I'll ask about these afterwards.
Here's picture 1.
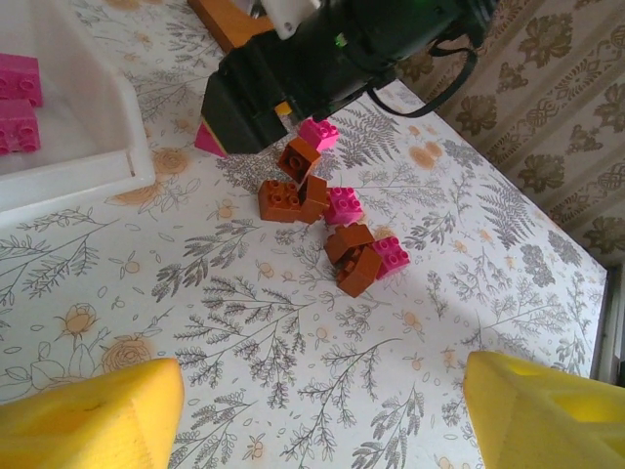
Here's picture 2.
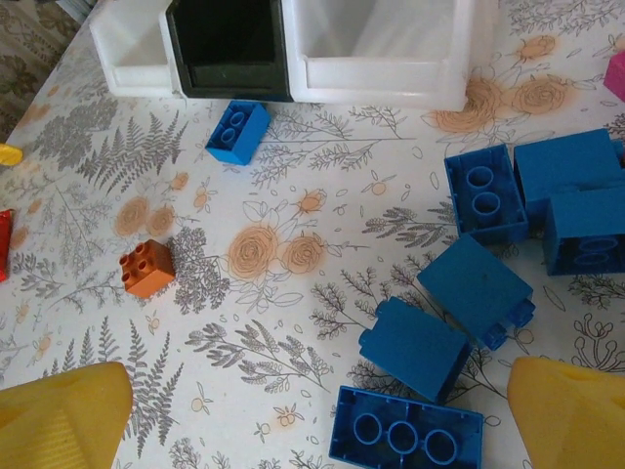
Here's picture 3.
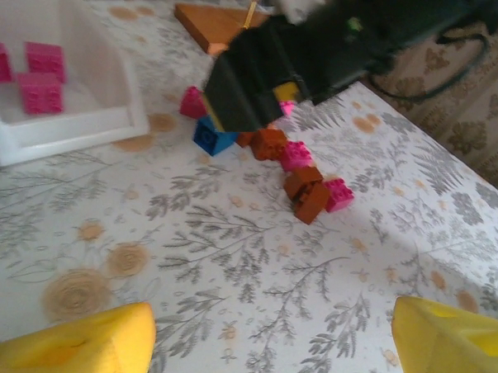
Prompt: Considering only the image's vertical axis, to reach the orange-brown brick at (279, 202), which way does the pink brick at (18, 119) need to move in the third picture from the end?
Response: Down.

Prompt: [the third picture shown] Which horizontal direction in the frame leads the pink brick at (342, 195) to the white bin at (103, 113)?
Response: Left.

